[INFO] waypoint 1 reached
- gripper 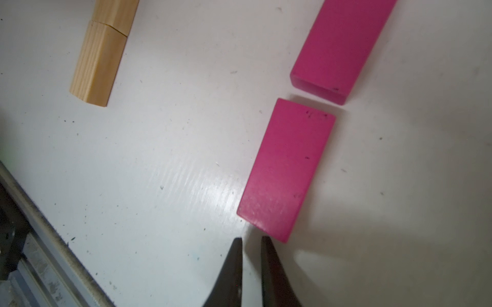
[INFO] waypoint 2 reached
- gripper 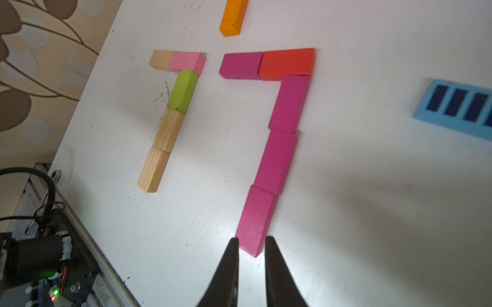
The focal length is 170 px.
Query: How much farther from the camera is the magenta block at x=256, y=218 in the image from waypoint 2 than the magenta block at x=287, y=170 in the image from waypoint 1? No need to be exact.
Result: 9 centimeters
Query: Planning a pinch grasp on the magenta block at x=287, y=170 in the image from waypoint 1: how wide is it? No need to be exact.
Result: ~3 centimeters
